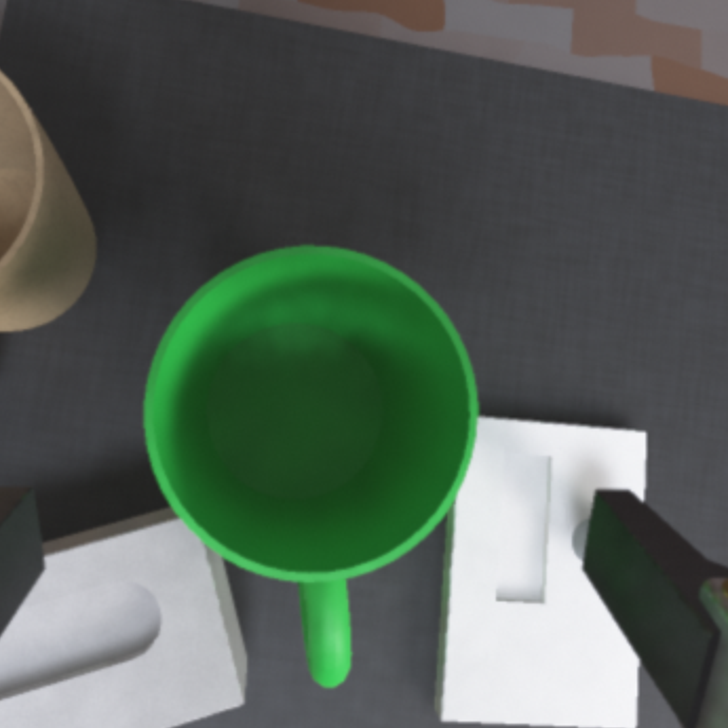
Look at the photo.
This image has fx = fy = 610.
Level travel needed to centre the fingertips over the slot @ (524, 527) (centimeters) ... 8cm
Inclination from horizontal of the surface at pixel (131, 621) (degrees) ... 0 deg
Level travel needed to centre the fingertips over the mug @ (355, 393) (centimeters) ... 2cm
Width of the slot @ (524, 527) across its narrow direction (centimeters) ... 2cm
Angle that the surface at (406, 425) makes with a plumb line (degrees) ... 2 deg
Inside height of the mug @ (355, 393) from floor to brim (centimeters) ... 9cm
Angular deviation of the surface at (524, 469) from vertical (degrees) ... 90 deg
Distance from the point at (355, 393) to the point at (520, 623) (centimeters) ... 10cm
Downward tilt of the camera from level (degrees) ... 80 deg
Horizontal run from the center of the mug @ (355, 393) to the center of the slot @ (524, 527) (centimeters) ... 9cm
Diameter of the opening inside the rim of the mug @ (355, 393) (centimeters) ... 7cm
